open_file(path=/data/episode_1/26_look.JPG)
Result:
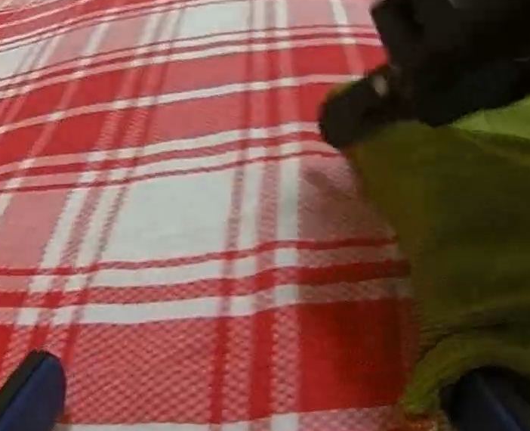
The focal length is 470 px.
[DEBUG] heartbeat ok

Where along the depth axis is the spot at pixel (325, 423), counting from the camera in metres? 0.110 metres
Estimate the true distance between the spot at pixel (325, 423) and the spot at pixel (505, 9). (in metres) 0.108 metres
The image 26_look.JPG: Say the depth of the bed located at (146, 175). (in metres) 0.184 metres
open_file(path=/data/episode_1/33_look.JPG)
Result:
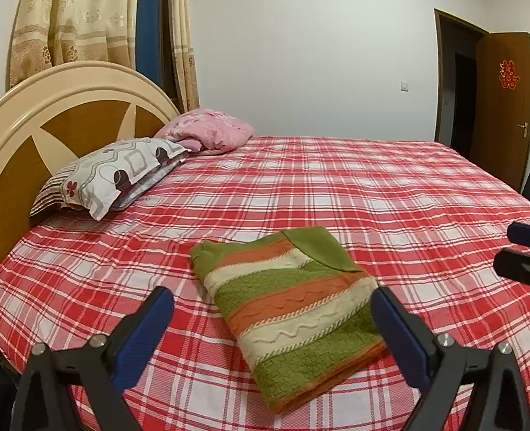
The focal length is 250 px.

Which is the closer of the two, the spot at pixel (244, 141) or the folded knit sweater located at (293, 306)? The folded knit sweater located at (293, 306)
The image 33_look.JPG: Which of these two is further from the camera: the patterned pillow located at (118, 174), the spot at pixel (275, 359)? The patterned pillow located at (118, 174)
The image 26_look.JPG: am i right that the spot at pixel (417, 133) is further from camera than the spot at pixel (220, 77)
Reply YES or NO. NO
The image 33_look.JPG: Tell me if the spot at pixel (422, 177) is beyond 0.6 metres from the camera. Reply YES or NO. YES
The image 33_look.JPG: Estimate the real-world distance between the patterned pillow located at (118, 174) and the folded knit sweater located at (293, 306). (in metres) 0.572 metres
